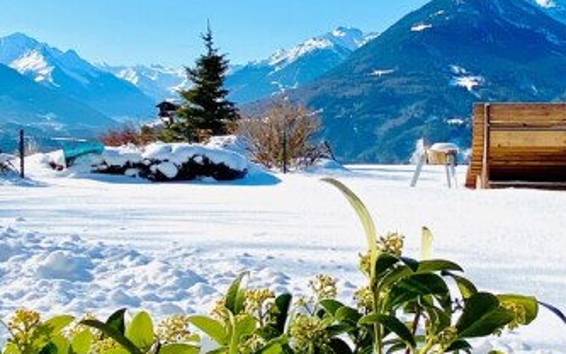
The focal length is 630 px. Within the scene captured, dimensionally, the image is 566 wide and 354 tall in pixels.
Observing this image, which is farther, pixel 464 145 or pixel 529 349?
pixel 464 145

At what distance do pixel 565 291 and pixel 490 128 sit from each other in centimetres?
448

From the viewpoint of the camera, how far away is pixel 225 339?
0.59 metres

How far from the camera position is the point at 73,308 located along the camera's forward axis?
212 centimetres

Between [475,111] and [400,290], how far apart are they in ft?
21.4

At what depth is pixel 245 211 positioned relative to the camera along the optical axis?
4.71 meters

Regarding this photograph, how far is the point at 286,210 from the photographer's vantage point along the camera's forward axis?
4828mm

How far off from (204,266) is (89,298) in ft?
2.06

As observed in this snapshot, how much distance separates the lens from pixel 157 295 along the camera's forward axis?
7.64 ft

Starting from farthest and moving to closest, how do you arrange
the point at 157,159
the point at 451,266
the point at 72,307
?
the point at 157,159 → the point at 72,307 → the point at 451,266

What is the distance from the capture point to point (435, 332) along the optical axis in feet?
1.64

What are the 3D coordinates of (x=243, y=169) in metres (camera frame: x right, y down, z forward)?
(-0.58, -0.12, 9.60)

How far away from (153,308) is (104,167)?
25.4 ft

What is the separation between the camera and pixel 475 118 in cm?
675

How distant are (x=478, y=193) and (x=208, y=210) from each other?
240 centimetres

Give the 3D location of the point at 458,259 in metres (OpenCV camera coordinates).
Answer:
(0.82, 0.38, 2.87)

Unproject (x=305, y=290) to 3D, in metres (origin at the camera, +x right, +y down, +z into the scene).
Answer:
(0.09, 0.44, 2.43)

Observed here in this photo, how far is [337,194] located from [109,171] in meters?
4.69

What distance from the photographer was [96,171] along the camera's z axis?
31.4ft

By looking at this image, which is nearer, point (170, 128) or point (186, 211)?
point (186, 211)

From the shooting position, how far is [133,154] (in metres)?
9.59

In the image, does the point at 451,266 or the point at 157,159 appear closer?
the point at 451,266

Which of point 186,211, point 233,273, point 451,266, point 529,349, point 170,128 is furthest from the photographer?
point 170,128
